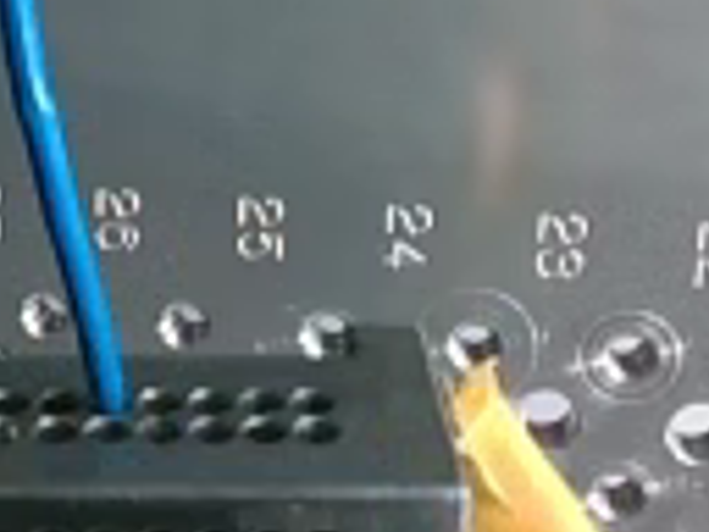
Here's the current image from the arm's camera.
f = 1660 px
How far from the spot at (335, 80) is the spot at (274, 274) (centimeters)?
Approximately 2.8 cm.
how far away is the spot at (96, 507) from the camera in this shot
(in centimeters)
About 10.9 cm.
Measure the straight-line distance from the spot at (96, 507) to the spot at (279, 501). (in centimeters)
About 1.2 cm apart.
